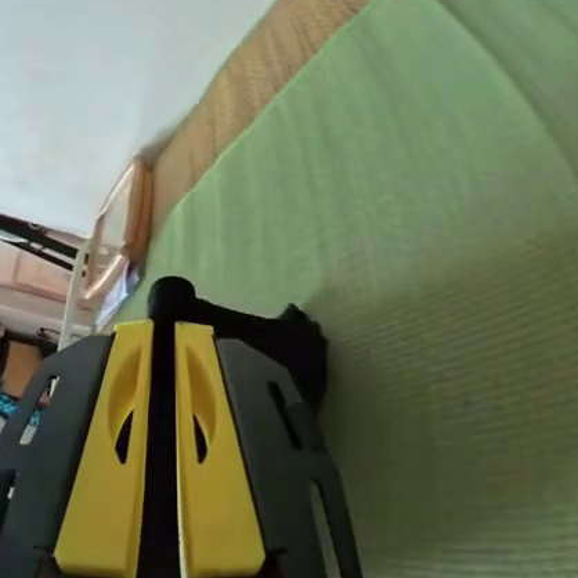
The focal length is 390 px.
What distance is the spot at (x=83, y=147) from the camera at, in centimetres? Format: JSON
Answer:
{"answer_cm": 102.0}
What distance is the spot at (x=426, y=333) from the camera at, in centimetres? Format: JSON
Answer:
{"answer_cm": 34.7}
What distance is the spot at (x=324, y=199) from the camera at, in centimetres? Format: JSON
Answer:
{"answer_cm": 50.4}
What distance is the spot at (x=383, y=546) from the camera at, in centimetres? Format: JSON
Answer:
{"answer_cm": 30.2}
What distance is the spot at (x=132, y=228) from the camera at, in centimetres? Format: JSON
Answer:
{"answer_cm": 95.0}
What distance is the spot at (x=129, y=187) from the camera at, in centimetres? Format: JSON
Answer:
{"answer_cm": 102.6}
